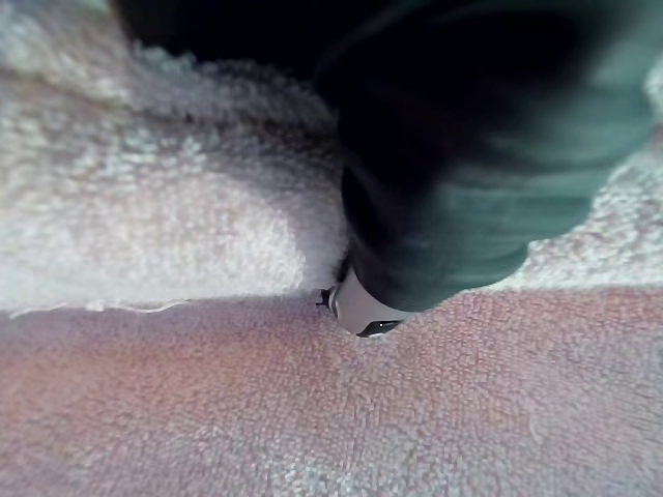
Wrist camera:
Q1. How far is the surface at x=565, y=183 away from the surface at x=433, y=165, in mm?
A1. Best guess: 36 millimeters.

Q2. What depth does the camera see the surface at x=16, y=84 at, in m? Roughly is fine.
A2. I'd say 0.10 meters.

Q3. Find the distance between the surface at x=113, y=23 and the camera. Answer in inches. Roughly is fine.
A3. Roughly 4 inches.

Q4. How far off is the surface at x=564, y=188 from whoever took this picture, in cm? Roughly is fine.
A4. Estimated at 8 centimeters.

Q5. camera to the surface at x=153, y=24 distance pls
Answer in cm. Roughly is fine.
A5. 9 centimeters from the camera.

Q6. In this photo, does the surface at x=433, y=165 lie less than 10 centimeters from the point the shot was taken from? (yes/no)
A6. yes

